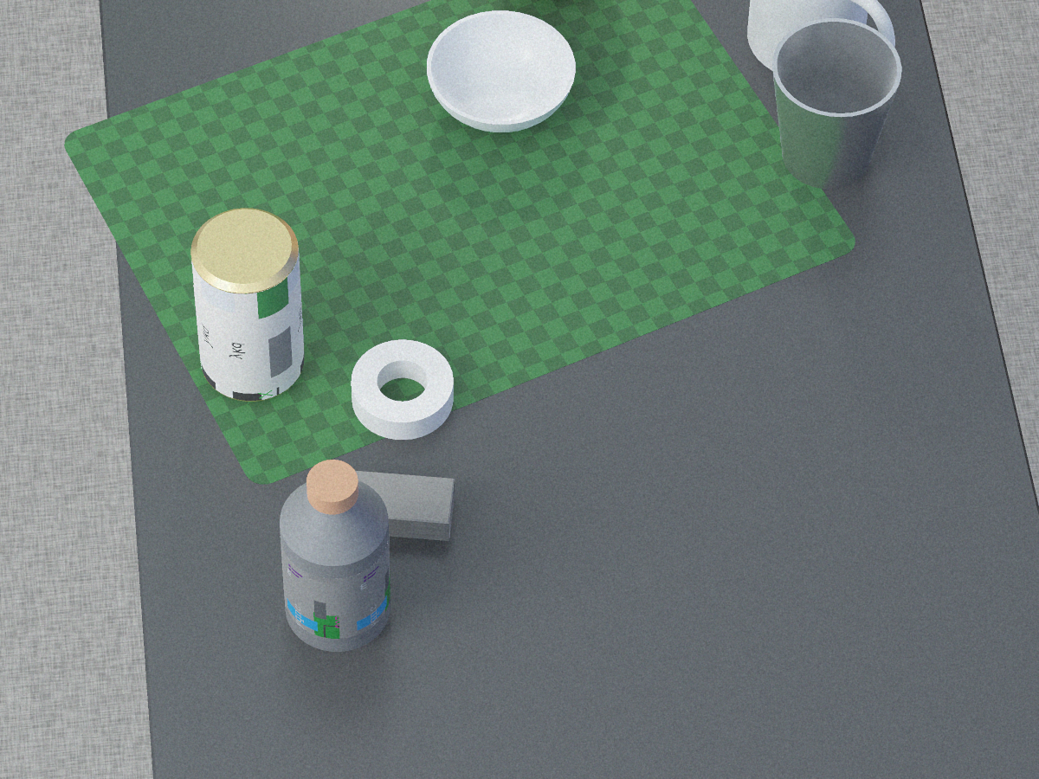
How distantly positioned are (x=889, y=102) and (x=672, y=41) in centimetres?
19.8

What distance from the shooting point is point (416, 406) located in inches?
96.11

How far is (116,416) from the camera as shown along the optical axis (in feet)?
11.27

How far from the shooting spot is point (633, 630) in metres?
2.37

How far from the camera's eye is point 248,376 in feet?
8.00

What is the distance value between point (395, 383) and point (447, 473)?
77 millimetres

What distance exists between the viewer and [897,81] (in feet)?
8.23

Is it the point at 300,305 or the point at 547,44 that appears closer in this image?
the point at 300,305

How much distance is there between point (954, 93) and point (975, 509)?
1.30m

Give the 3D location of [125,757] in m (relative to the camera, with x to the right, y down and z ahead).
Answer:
(-0.327, 0.306, 3.234)

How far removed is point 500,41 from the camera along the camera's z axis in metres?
2.62

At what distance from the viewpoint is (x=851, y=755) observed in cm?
232.1

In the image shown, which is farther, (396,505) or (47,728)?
(47,728)

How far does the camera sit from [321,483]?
2.26 m

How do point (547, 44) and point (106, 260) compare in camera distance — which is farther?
point (106, 260)

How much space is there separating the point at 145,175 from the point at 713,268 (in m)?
0.38

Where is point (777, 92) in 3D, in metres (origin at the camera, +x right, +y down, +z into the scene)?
(0.167, -0.193, 2.519)
